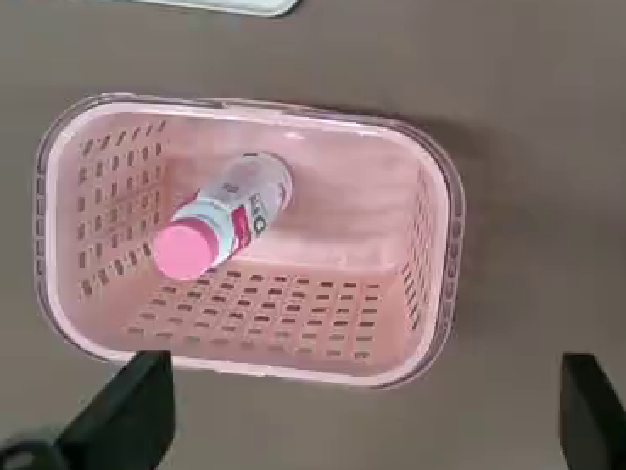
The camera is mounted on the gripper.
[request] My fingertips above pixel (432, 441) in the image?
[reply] yes
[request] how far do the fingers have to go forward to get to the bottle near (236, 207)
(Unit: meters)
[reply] 0.317 meters
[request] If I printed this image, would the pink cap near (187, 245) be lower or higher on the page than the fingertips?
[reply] higher
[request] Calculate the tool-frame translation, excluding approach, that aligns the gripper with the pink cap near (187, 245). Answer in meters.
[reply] 0.138 meters left, then 0.046 meters down
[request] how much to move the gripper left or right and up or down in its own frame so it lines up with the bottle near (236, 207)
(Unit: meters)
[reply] 0.120 meters left, then 0.033 meters down
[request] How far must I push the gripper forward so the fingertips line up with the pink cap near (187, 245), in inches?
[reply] 10.4 inches
